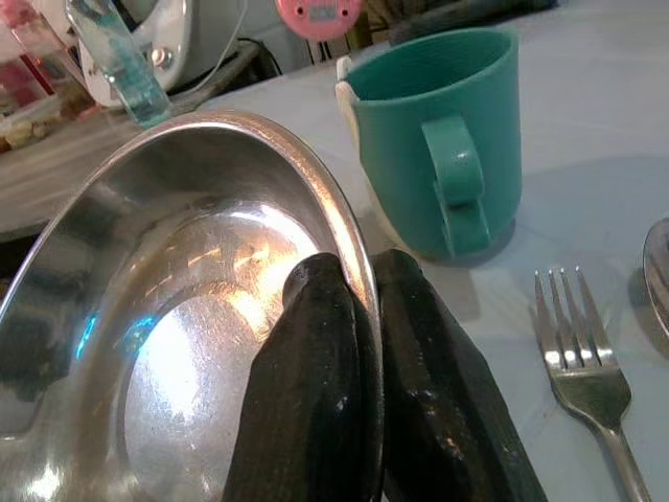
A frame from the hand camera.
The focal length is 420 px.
Prompt: What's the depth of the point at (392, 327) in this frame?
Response: ~0.069 meters

Prompt: Point to the fork.
Response: (586, 382)

Prompt: Would you say the point at (90, 337) lies more than 0.1 meters from where the camera is? (Y/N)
Response: Y

